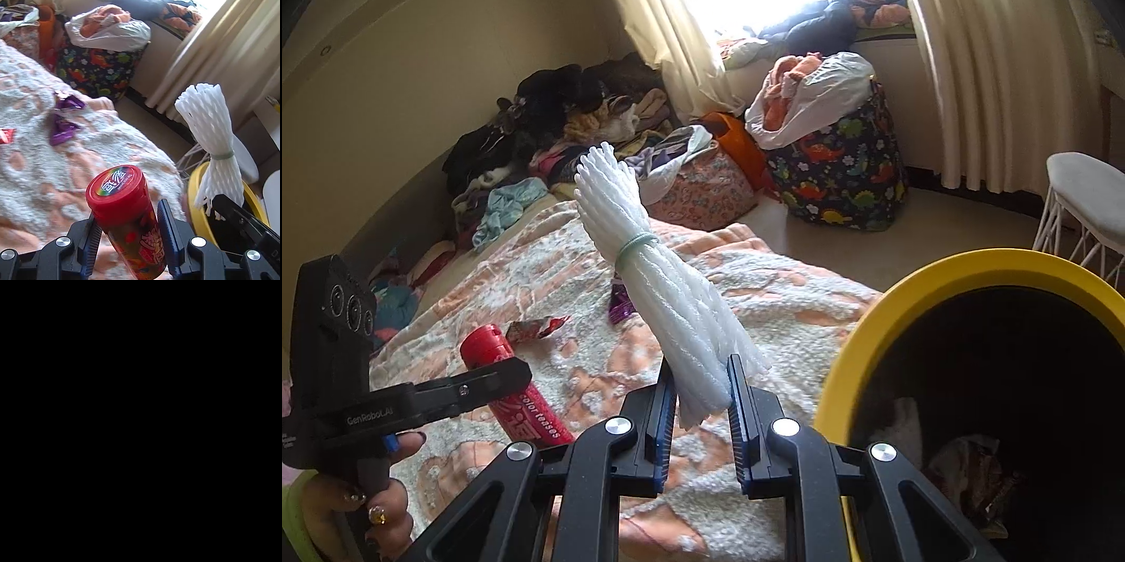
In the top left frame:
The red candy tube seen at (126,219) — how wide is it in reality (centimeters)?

~3.0 cm

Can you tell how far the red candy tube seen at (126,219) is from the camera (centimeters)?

~9.0 cm

